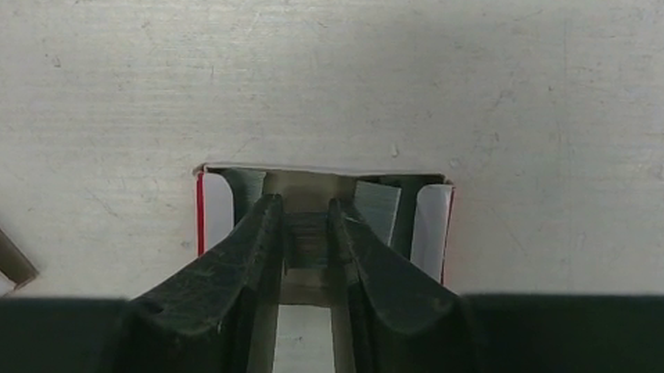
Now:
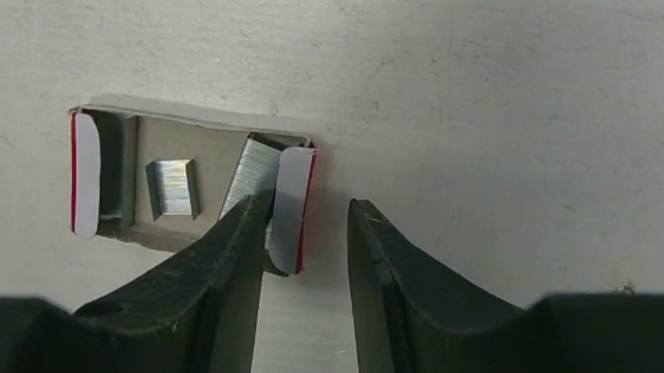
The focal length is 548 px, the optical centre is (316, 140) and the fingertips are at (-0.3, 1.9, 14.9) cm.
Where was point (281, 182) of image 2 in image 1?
[420, 221]
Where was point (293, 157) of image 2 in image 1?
[431, 195]
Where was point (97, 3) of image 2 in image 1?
[206, 61]
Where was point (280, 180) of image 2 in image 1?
[418, 220]
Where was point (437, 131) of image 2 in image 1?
[557, 156]
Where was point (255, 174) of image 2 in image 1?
[385, 216]
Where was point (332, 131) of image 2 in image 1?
[453, 166]
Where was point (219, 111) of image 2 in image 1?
[339, 158]
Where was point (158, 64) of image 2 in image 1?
[273, 116]
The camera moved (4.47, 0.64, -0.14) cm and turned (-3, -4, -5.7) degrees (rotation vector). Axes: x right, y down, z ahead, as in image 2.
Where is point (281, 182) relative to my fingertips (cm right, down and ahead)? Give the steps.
In image 1: (420, 221)
Lens distortion: small
With the camera's turn undone = (420, 221) rotated by (3, 4, 5.7) degrees = (452, 205)
Parallax in x = 452 − 281 = 171 px
Pixels from centre = 452 − 316 = 136 px
Depth = (focal length × move right − pixels from centre × move ahead) ÷ parallax = (548 × 4.47 − 136 × (-0.14)) ÷ 171 = (2449.56 − (-19.04)) ÷ 171 = 2468.6 ÷ 171 = 14.4 cm
Right of the camera = (x − centre x) × depth ÷ focal length = (281 − 316) × 14.4 ÷ 548 = -0.9 cm
Down from the camera = (y − centre y) × depth ÷ focal length = (182 − 140) × 14.4 ÷ 548 = 1.1 cm
Offset = (right, down, depth) − fingertips = (-0.9, 1.1, 14.4) − (-0.3, 1.9, 14.9) = (-0.6, -0.8, -0.5) cm
Between the fingers? yes
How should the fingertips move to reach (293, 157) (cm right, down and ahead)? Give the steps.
In image 1: (431, 195)
Lens distortion: small
With the camera's turn undone = (431, 195) rotated by (3, 4, 5.7) degrees = (466, 180)
Parallax in x = 466 − 293 = 173 px
Pixels from centre = 466 − 316 = 150 px
Depth = (focal length × move right − pixels from centre × move ahead) ÷ parallax = (548 × 4.47 − 150 × (-0.14)) ÷ 173 = (2449.56 − (-21)) ÷ 173 = 2470.56 ÷ 173 = 14.3 cm
Right of the camera = (x − centre x) × depth ÷ focal length = (293 − 316) × 14.3 ÷ 548 = -0.6 cm
Down from the camera = (y − centre y) × depth ÷ focal length = (157 − 140) × 14.3 ÷ 548 = 0.4 cm
Offset = (right, down, depth) − fingertips = (-0.6, 0.4, 14.3) − (-0.3, 1.9, 14.9) = (-0.3, -1.5, -0.6) cm
Between the fingers? maybe
